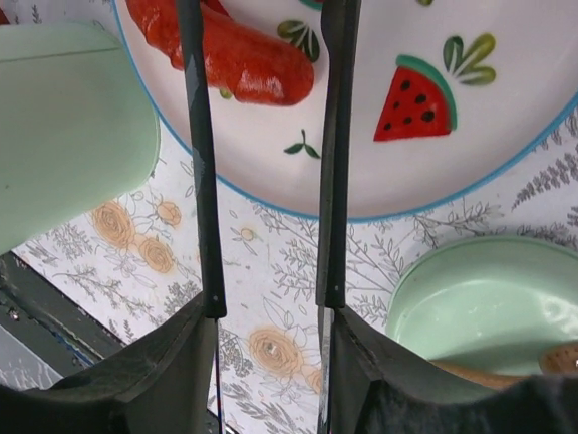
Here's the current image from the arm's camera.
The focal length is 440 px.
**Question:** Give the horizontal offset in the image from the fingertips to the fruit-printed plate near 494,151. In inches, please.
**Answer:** For the fruit-printed plate near 494,151: 3.4 inches right.

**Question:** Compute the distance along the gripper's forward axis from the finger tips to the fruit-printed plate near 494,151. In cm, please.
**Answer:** 5.2 centimetres more.

